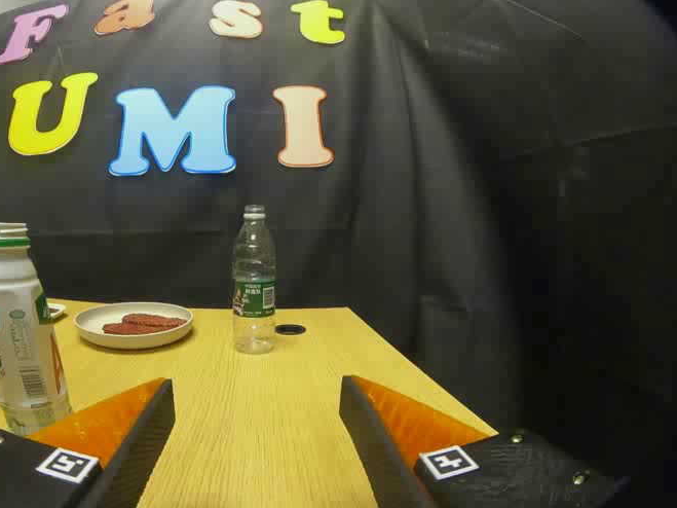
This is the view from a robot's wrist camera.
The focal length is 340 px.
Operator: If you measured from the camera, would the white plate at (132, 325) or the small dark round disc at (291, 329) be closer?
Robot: white plate
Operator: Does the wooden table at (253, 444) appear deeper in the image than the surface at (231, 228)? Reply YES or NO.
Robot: NO.
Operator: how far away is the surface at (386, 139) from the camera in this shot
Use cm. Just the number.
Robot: 85.0
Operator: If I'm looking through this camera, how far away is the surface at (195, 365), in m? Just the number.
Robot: 0.354
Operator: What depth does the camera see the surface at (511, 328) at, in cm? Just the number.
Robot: 74.8
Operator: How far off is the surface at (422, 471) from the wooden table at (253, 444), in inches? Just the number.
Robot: 7.6
